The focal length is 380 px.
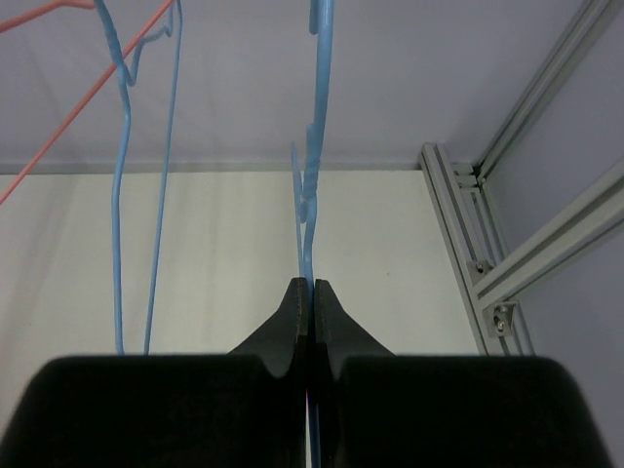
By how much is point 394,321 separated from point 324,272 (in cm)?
13.3

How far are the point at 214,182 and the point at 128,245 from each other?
0.18 m

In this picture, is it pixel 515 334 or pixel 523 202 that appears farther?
pixel 523 202

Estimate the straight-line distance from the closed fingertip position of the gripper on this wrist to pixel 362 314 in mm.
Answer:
456

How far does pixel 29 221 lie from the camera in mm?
624

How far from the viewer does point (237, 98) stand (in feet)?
1.95

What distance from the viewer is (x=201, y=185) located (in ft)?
2.24

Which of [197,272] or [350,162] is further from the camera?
[350,162]

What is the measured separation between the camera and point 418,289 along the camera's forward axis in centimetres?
61.6

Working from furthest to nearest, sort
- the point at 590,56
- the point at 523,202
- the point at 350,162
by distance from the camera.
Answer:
the point at 350,162
the point at 523,202
the point at 590,56

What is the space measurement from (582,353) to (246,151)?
0.60 metres

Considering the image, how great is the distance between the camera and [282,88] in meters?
0.58

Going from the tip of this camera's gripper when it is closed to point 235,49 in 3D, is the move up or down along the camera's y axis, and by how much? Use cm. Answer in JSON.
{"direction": "up", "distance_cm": 27.9}

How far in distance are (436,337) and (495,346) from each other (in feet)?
0.27

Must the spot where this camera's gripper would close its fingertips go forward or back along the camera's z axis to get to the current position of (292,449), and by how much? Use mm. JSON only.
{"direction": "back", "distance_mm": 81}

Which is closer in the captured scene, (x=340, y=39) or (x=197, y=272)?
(x=340, y=39)

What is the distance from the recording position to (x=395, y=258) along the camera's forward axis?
2.096 ft

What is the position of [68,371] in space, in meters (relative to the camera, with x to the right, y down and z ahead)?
(-0.022, 0.012, 0.033)

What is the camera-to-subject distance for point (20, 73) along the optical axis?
53.4 centimetres

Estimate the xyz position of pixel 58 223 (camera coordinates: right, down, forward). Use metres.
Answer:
(-0.426, -0.024, 0.626)

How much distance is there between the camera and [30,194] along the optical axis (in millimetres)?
649

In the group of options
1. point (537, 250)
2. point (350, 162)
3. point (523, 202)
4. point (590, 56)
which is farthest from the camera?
point (350, 162)

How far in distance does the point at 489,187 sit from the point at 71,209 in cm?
76.0

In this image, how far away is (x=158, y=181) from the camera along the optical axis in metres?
0.68

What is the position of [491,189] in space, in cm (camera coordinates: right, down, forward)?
(34.0, -9.4, 73.5)

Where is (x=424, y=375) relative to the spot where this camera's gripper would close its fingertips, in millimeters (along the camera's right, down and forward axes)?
(11, -8, -117)

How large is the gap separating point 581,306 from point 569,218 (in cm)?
16.7
